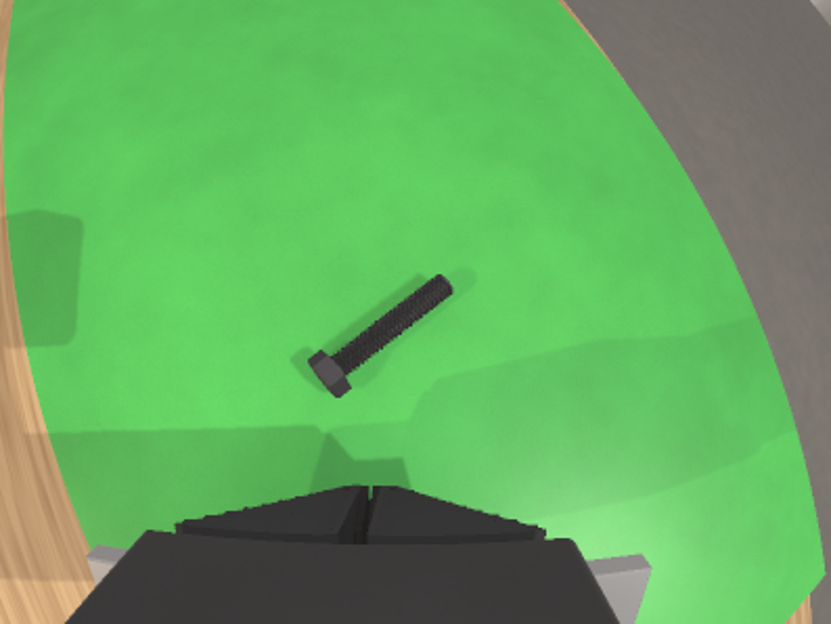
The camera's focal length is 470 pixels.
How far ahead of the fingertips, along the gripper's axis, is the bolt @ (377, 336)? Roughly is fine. 2 cm forward.
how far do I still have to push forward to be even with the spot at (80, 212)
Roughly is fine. Looks like 3 cm.
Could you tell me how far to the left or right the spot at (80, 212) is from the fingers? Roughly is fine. 11 cm to the left, roughly.
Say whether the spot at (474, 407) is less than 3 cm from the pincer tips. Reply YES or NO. NO
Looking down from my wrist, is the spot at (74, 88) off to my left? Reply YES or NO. YES
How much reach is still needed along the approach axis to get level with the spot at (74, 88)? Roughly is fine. 5 cm or so.
